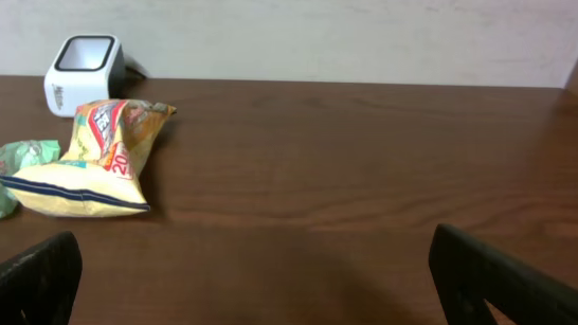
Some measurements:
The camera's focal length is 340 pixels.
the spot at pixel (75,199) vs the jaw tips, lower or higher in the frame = higher
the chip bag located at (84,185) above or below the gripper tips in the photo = above
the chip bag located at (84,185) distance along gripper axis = 17.2 centimeters
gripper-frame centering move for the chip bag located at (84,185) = left by 14.0 centimeters, down by 8.7 centimeters
